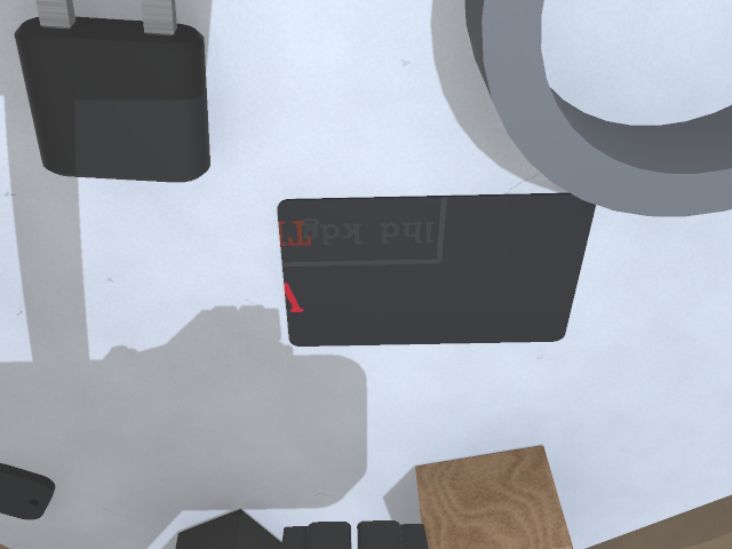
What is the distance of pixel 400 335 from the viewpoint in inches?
8.61

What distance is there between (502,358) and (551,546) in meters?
0.06

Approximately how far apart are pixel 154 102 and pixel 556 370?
0.15 metres

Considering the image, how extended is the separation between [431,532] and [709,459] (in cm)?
10.9

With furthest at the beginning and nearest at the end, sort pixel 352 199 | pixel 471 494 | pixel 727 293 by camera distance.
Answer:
pixel 471 494, pixel 727 293, pixel 352 199

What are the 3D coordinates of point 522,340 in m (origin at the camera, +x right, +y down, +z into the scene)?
(0.049, 0.021, 0.222)

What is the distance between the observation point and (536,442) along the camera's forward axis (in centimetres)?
25.4

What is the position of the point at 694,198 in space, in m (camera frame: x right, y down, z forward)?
(0.075, -0.017, 0.164)

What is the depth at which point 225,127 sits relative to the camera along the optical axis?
0.17 metres

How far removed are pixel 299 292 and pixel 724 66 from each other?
12.4 centimetres

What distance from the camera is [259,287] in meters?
0.21

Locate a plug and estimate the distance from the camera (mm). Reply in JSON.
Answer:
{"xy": [117, 93], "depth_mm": 151}

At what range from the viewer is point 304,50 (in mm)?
163

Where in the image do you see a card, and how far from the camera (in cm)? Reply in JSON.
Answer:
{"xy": [431, 268], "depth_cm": 20.3}

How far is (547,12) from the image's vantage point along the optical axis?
160 mm

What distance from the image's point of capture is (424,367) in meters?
0.23

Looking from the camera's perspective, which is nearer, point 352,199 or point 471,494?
point 352,199

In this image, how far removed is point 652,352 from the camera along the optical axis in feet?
0.75
